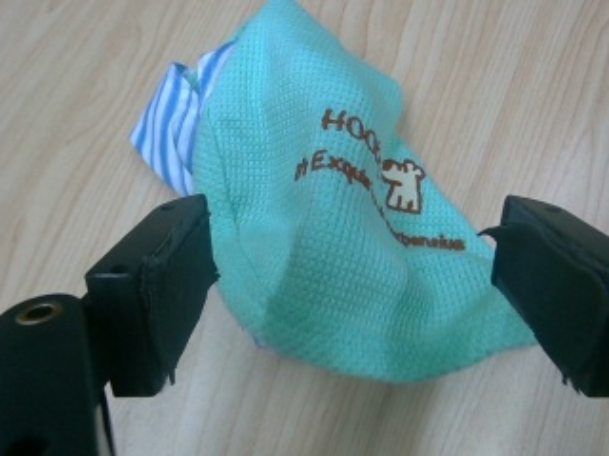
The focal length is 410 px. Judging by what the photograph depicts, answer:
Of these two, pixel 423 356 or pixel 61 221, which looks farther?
pixel 61 221

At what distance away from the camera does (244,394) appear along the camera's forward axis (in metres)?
0.165

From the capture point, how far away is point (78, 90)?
8.91 inches

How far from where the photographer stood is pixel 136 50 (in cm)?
22.8

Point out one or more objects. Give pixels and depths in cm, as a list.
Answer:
- bag (349,247): 13.4 cm

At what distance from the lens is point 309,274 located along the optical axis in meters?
0.134

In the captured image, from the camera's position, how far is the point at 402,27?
204 mm

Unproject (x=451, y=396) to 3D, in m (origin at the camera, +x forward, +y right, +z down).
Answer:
(0.152, 0.055, 0.063)

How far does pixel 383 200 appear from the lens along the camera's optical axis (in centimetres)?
16.9

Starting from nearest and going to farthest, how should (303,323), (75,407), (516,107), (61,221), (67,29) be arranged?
1. (75,407)
2. (303,323)
3. (516,107)
4. (61,221)
5. (67,29)

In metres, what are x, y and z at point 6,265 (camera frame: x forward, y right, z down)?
(0.202, -0.141, 0.018)

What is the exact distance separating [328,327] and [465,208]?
0.081m

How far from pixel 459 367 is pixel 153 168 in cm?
15.9

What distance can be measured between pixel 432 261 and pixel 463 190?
3.7 centimetres

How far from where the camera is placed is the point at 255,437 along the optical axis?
6.28 inches

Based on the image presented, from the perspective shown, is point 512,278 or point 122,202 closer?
point 512,278

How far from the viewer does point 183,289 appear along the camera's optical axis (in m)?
0.089

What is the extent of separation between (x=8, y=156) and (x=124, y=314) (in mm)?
200
